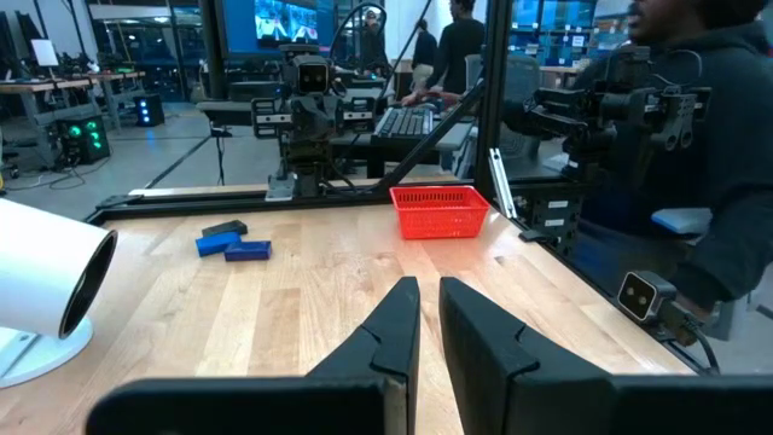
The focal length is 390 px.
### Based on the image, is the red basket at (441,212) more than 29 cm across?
nope

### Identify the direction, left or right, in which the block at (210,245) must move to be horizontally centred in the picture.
right

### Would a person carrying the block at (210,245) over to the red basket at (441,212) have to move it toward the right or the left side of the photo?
right

